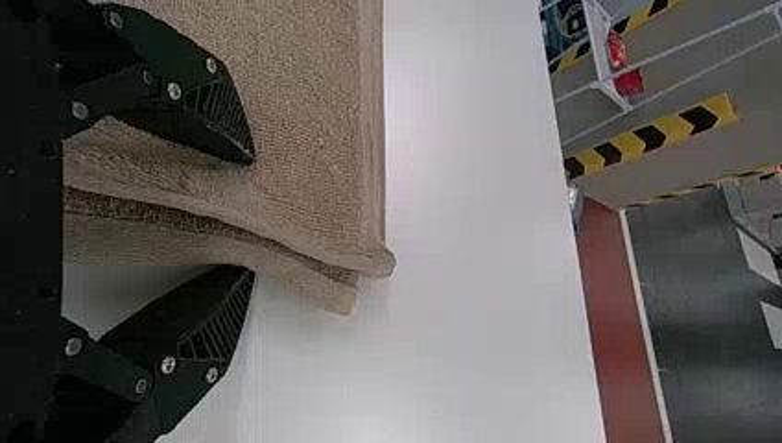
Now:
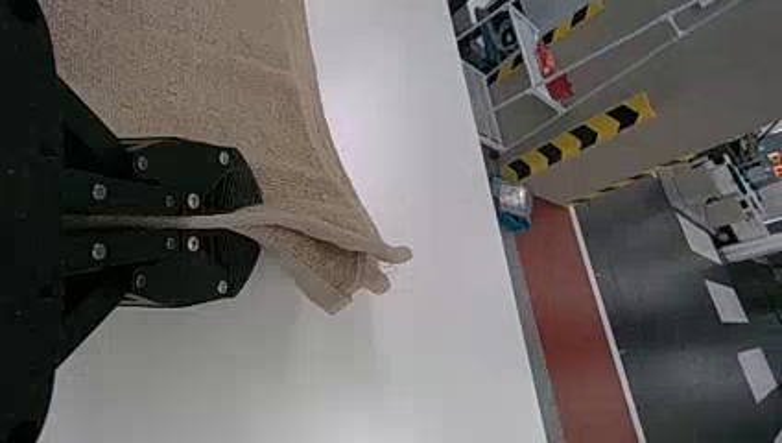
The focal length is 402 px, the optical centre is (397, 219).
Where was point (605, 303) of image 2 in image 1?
[648, 316]
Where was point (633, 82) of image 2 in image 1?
[715, 81]
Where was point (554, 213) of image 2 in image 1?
[603, 216]
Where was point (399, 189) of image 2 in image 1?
[472, 199]
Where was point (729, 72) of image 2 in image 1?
out of view
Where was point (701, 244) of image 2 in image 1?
[761, 263]
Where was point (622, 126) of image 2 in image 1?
[696, 129]
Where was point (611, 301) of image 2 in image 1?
[653, 314]
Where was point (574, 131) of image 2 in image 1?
[639, 132]
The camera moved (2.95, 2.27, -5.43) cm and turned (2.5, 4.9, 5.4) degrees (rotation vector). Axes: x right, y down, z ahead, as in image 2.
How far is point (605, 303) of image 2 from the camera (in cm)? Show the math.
Match in image 1: (648, 316)
Lens distortion: small
Without the rotation = (648, 316) rotated by (-2.5, -4.9, -5.4) degrees = (613, 308)
Parallax in x = 613 − 605 = 8 px, too small to triangulate
Estimated depth ≈ 285.3 cm
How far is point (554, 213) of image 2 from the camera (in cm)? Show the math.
Match in image 1: (603, 216)
Lens distortion: small
Without the rotation = (603, 216) rotated by (-2.5, -4.9, -5.4) degrees = (561, 216)
Parallax in x = 561 − 554 = 7 px, too small to triangulate
Estimated depth ≈ 278.6 cm
